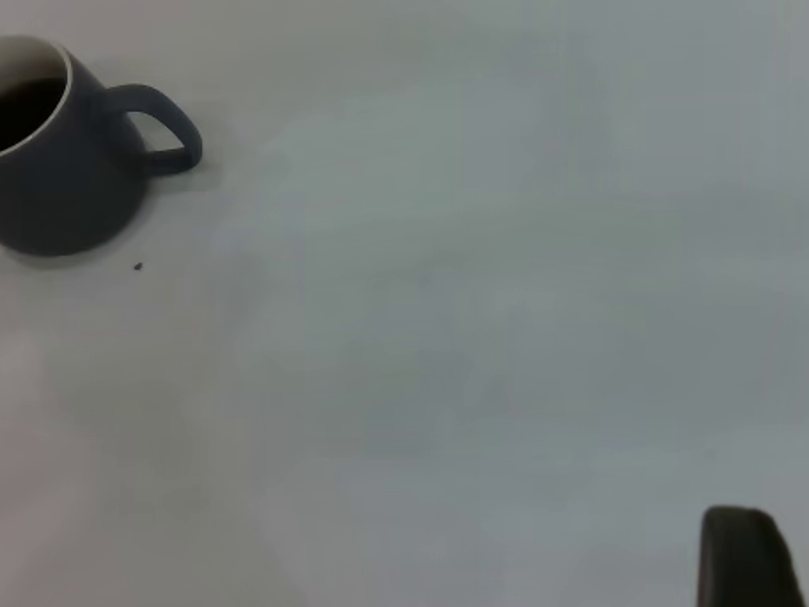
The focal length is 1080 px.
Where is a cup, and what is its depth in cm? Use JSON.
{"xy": [45, 162], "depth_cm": 50.7}
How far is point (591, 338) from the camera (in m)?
0.52
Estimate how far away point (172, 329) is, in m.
0.54
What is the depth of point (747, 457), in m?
0.48
